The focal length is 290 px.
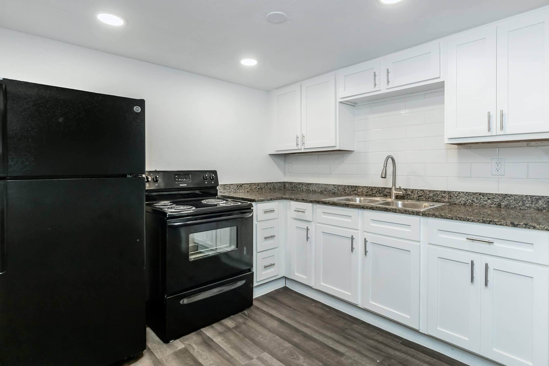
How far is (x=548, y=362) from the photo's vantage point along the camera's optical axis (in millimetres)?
1521

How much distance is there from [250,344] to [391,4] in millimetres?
2339

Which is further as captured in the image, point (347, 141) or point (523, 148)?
point (347, 141)

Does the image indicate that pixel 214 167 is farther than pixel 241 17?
Yes

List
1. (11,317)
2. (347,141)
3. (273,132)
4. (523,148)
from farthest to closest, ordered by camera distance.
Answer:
(273,132)
(347,141)
(523,148)
(11,317)

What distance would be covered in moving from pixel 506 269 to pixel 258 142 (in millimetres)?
2646

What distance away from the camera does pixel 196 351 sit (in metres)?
1.94

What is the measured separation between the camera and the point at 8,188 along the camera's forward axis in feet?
4.68

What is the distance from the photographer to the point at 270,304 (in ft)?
8.68

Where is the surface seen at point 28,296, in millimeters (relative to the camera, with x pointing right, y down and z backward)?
(-1252, 575, -1488)

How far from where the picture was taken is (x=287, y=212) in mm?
2932

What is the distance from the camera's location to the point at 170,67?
2.79 meters

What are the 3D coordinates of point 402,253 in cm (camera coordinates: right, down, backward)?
(91, 50, -208)

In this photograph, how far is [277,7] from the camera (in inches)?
68.7

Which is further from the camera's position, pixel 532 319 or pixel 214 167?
pixel 214 167

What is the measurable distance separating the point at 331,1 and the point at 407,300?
200 cm

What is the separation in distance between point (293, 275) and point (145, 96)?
2200 millimetres

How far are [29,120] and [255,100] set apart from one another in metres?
2.40

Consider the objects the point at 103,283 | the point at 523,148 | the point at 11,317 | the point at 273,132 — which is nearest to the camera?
the point at 11,317

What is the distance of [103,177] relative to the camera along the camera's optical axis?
5.60 ft

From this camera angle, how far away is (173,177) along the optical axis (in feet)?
8.79

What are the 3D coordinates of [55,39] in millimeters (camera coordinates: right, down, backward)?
(-1640, -1075, -2188)

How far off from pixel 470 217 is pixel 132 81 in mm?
2793
